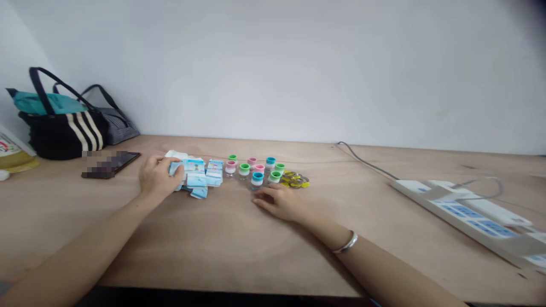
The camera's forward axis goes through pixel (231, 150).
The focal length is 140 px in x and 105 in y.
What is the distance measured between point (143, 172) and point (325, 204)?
1.436ft

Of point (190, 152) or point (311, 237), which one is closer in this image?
point (311, 237)

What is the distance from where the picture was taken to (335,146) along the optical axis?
66.3 centimetres

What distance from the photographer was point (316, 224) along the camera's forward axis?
239 mm

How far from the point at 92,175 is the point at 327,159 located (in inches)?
32.10

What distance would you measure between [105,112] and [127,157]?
10.63 inches

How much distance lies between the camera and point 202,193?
333mm

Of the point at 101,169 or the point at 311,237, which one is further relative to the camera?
the point at 101,169

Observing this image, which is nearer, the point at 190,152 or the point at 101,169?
the point at 101,169

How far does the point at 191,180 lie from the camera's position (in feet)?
1.051

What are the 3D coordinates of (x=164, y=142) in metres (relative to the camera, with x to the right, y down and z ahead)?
(-0.288, -0.045, 0.587)

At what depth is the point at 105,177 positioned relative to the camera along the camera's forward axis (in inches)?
15.38

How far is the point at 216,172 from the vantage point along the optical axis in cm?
37.1

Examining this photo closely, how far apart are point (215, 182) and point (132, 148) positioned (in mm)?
419

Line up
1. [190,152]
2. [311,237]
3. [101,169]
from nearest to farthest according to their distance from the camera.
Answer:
[311,237], [101,169], [190,152]

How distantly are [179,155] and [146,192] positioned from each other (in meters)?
0.181

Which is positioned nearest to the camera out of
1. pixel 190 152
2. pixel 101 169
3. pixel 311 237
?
pixel 311 237

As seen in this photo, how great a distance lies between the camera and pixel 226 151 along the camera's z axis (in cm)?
55.9

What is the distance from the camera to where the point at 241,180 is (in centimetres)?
39.9

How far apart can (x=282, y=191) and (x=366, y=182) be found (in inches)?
13.46

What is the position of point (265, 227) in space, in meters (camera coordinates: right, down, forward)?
(0.068, 0.202, 0.273)

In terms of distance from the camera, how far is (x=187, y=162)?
0.375m

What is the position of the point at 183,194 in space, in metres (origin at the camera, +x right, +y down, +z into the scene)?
(-0.122, 0.149, 0.346)
